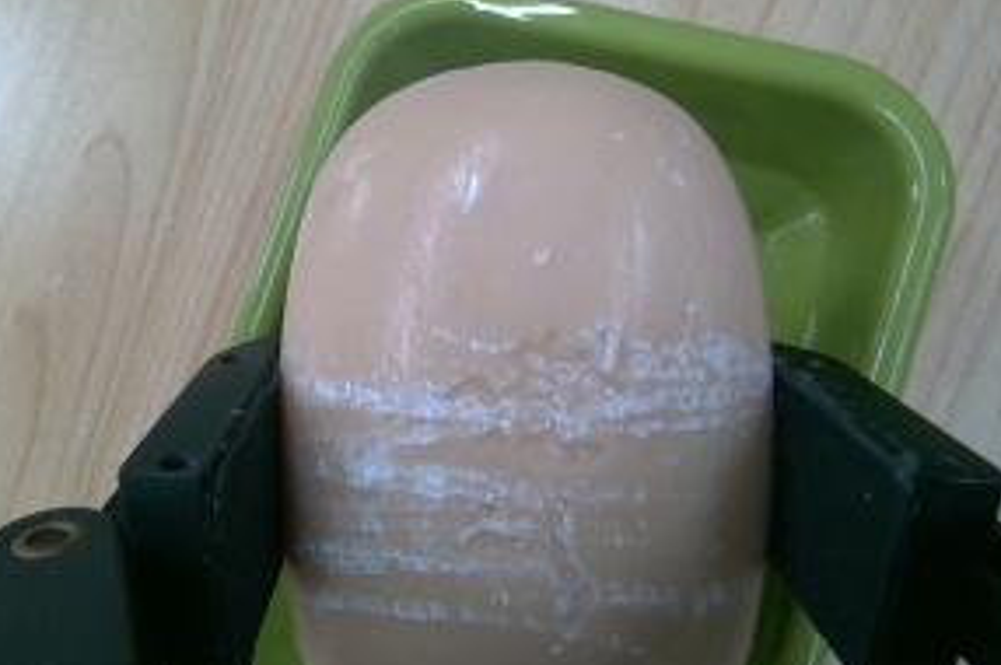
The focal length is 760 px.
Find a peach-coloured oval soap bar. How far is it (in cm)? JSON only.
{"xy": [526, 348], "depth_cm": 7.0}
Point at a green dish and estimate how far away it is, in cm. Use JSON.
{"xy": [824, 134], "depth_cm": 11.4}
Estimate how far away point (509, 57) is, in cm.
12.5
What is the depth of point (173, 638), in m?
0.07
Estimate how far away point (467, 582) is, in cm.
7.3
